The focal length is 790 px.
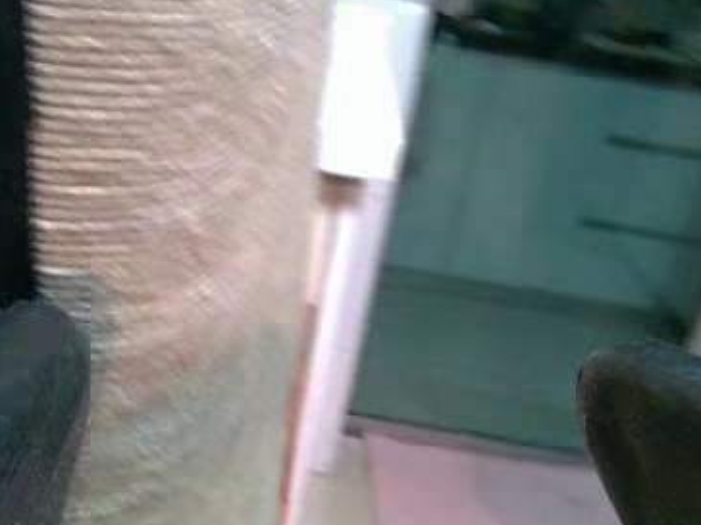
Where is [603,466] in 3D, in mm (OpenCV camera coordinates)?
(31, 25, 98)

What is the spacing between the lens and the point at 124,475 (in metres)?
0.119

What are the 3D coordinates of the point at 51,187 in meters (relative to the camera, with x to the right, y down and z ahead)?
(-0.039, -0.010, 0.100)

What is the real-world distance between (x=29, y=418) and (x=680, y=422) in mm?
64

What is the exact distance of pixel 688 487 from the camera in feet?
0.262

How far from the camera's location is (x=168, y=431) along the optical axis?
126 millimetres

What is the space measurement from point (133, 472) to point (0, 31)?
0.225 feet

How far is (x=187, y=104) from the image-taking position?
0.367 feet

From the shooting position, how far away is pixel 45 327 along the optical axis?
0.285 ft

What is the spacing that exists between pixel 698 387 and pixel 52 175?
0.262ft

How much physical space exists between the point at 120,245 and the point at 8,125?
0.023 m

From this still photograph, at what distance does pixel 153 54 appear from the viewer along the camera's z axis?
0.104m

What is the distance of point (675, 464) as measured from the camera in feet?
0.270

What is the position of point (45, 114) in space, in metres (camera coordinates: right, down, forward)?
(-0.039, -0.019, 0.096)

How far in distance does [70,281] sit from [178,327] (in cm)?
2.1

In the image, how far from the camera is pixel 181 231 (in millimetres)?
117

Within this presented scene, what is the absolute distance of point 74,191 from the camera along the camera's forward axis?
10.2 cm
